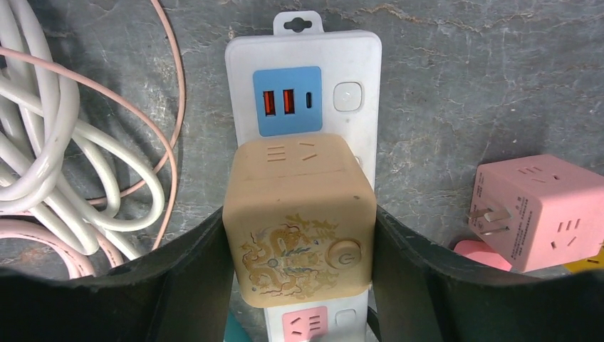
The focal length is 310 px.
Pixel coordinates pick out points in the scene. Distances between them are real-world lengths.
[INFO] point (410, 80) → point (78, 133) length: 19.0 centimetres
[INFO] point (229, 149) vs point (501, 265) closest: Point (229, 149)
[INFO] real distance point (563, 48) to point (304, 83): 19.1 centimetres
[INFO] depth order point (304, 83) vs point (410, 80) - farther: Point (410, 80)
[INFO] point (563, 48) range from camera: 20.7 centimetres
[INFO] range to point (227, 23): 16.5 centimetres
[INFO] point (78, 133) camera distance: 15.3 centimetres
